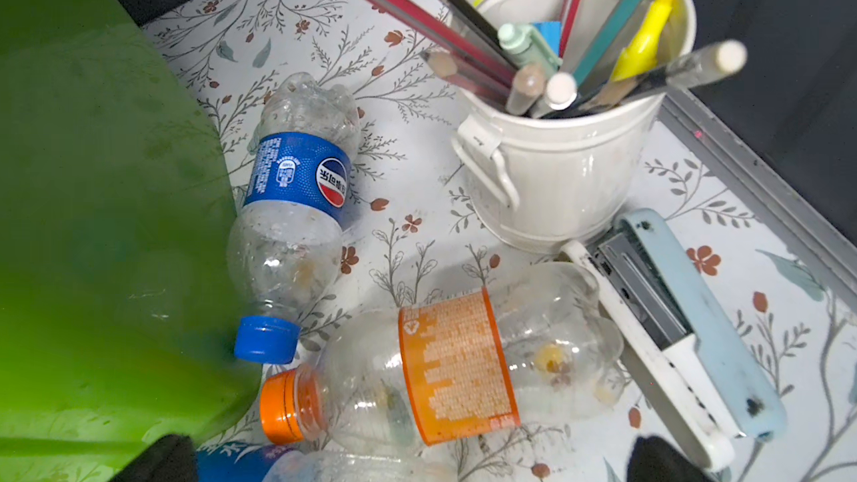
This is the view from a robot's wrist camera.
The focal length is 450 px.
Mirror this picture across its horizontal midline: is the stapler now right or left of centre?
Right
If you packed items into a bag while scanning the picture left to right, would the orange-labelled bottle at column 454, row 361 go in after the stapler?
No
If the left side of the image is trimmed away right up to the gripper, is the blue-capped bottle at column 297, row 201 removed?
Yes
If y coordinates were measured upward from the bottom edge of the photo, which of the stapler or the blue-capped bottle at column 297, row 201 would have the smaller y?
The stapler
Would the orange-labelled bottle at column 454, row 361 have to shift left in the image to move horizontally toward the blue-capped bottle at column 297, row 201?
Yes
